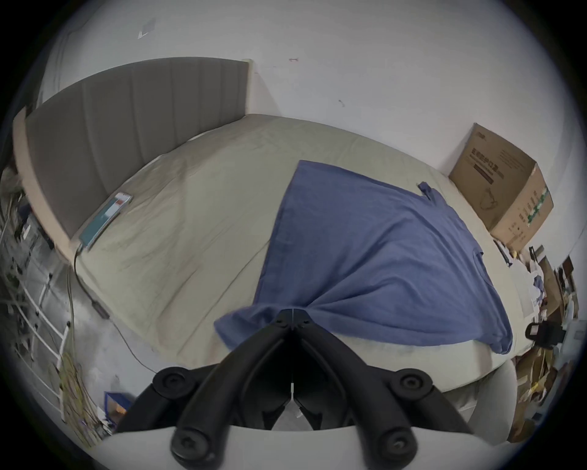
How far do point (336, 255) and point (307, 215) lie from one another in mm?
101

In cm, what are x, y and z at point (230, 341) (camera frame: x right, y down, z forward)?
(-7.1, 11.7, 16.3)

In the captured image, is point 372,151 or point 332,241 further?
point 372,151

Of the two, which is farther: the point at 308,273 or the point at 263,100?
the point at 263,100

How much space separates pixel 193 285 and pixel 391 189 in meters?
0.507

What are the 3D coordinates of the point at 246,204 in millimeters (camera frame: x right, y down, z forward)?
(-90, -60, 318)

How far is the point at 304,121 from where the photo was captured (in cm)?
88.9

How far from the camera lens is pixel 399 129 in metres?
0.818

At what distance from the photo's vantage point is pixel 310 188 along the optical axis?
0.383 meters

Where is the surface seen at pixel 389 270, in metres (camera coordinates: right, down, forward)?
(0.150, 0.054, 0.242)

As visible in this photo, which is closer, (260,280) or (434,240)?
(260,280)

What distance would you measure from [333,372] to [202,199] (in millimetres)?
351

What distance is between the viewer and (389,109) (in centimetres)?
75.1

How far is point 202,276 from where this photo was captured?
212 millimetres

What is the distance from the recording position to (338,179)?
42.8cm

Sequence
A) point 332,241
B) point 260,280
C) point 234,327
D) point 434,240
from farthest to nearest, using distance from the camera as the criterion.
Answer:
point 434,240 → point 332,241 → point 260,280 → point 234,327

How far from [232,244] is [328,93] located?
104.3 cm

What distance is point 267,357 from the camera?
64 millimetres

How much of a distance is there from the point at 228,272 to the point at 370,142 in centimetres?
98.0

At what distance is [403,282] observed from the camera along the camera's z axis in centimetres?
23.0

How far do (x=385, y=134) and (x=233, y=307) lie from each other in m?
1.184

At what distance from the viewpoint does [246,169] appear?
0.409m

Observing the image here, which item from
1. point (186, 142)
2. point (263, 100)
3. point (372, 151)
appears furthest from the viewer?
point (263, 100)
